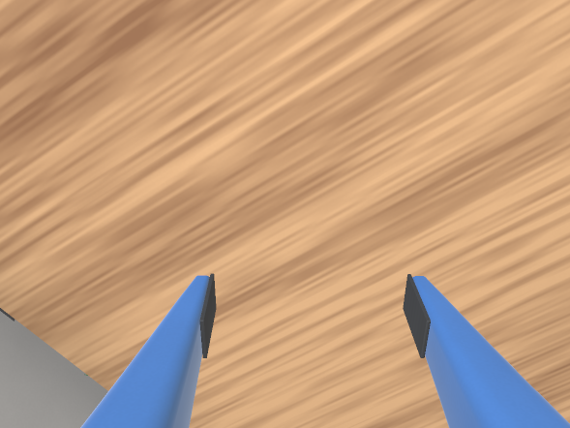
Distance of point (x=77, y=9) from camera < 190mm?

Yep

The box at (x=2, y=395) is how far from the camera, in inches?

6.7in

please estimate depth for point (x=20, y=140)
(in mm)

163mm

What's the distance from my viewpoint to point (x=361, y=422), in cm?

22.5cm

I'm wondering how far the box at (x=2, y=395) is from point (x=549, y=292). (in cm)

20.2cm

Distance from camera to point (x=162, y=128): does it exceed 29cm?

Nope

